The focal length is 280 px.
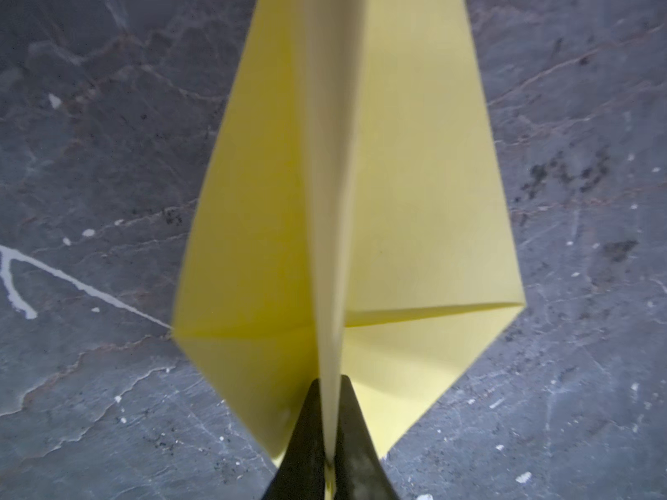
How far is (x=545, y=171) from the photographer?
0.093 metres

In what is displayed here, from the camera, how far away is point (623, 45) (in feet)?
0.270

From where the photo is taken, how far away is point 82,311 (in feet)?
0.302

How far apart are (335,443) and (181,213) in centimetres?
7.4

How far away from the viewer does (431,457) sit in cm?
13.2

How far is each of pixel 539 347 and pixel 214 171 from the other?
0.138 metres

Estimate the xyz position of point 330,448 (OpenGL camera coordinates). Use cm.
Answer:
(-0.1, -4.7, -7.3)

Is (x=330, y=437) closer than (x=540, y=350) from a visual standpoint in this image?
Yes

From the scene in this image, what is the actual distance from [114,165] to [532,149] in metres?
0.128

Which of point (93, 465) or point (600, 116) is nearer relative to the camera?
point (600, 116)

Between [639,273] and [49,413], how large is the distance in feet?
0.750

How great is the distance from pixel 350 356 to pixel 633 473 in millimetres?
178

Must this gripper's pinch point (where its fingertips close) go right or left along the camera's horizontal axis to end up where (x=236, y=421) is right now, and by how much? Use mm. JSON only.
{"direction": "left", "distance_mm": 37}

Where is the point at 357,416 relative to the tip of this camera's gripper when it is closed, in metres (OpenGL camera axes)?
(0.008, 0.006, 0.020)

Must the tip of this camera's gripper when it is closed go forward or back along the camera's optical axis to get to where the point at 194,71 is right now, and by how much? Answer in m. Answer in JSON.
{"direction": "back", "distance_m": 0.023}

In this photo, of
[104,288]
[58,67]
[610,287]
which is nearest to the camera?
[58,67]

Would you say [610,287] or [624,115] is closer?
[624,115]

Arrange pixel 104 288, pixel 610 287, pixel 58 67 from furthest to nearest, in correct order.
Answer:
pixel 610 287 → pixel 104 288 → pixel 58 67

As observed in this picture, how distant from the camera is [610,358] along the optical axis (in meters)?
0.124

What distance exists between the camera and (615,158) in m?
0.094

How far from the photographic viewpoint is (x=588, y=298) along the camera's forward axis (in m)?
0.112

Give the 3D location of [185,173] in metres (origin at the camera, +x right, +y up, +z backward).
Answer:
(-0.044, 0.021, -0.081)

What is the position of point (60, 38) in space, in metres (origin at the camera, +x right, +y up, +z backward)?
(-0.069, 0.050, -0.068)

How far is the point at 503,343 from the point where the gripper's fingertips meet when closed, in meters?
0.073

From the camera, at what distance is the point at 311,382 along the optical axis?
0.326 feet

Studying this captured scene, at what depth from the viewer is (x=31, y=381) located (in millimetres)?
99
